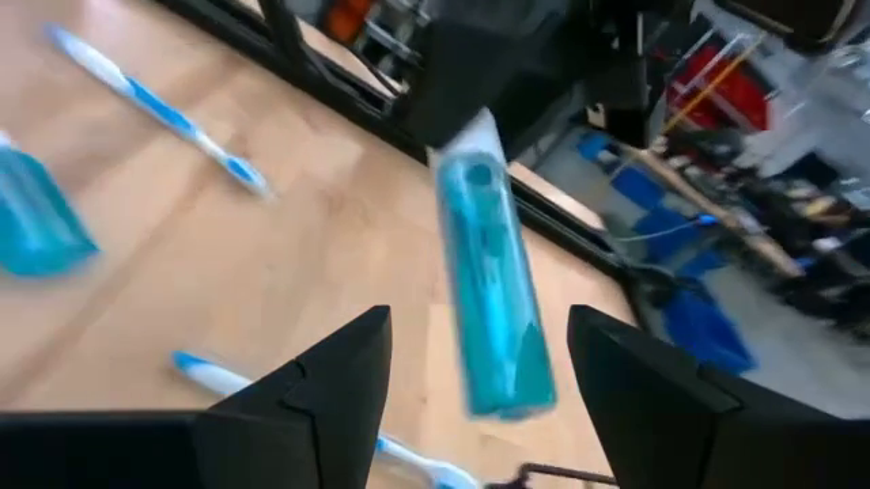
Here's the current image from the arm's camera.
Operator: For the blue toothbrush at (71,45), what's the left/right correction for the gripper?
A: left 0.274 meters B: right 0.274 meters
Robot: A
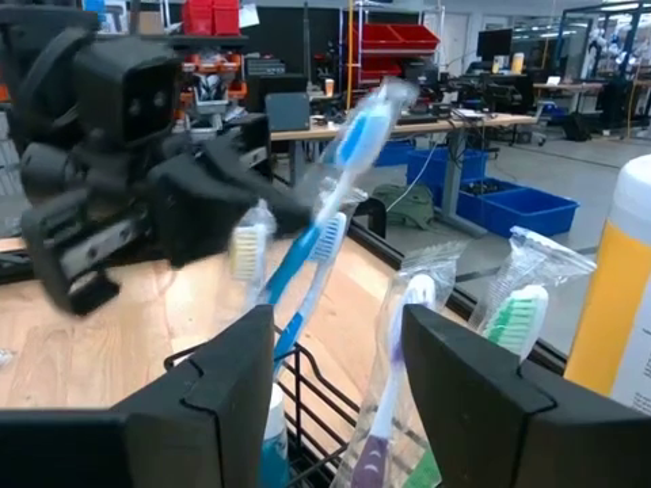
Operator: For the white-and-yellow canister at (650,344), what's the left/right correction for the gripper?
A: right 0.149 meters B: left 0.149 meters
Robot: A
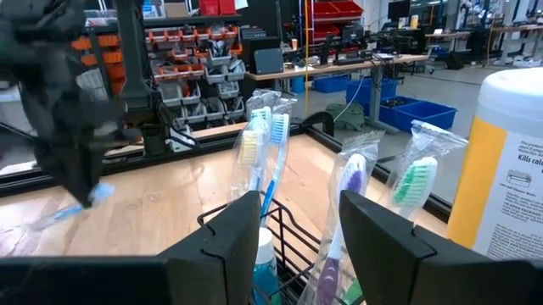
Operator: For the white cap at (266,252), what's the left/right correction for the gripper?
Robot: Left 0.016 meters.
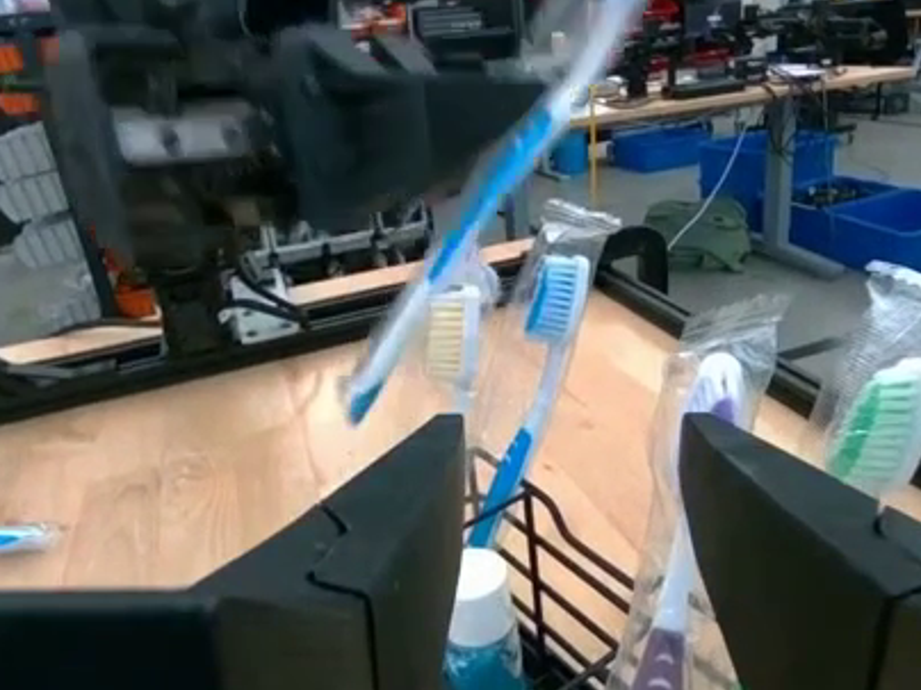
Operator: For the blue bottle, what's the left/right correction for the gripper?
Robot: Left 0.016 meters.
